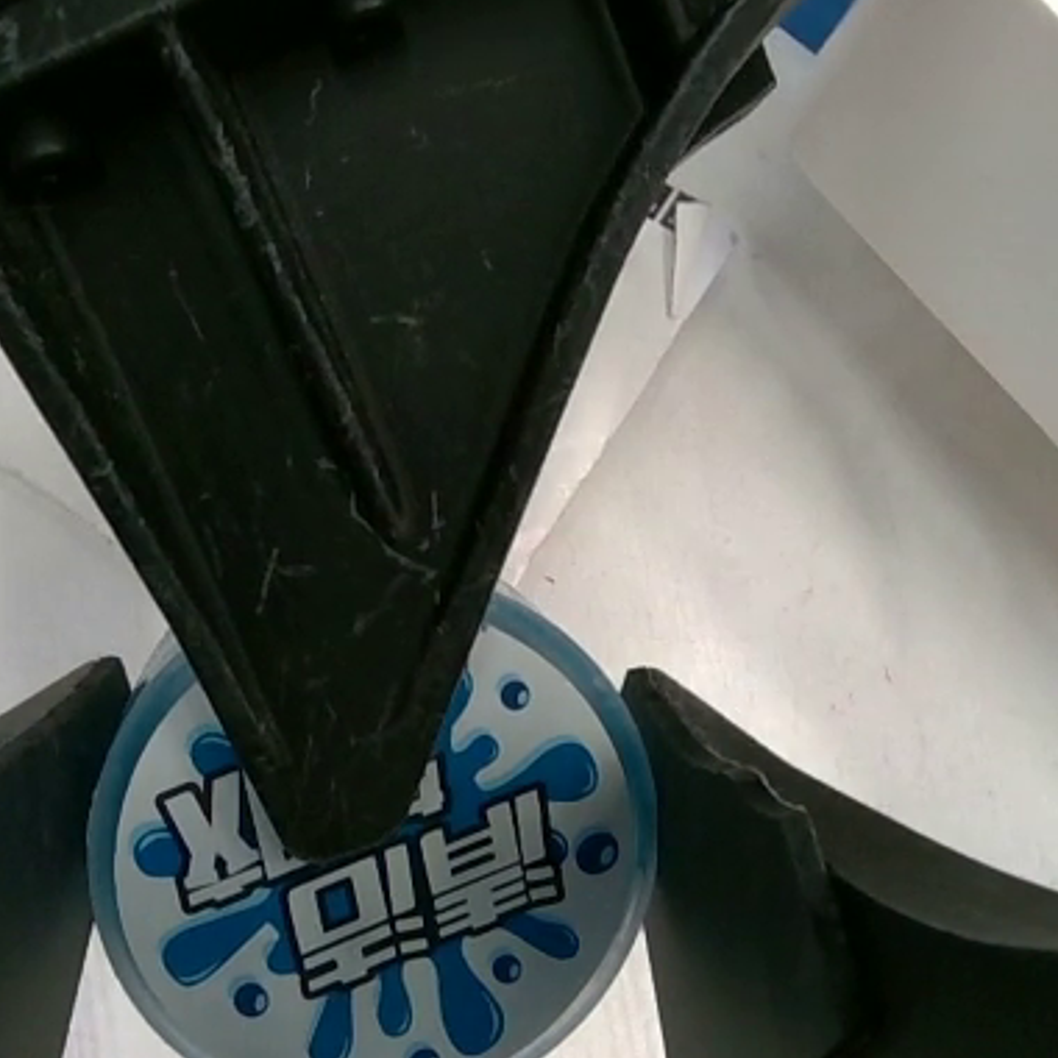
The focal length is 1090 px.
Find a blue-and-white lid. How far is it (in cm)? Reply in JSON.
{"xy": [382, 981], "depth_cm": 11.9}
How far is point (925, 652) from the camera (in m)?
0.328
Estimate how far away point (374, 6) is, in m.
0.092
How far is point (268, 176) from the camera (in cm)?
9.8
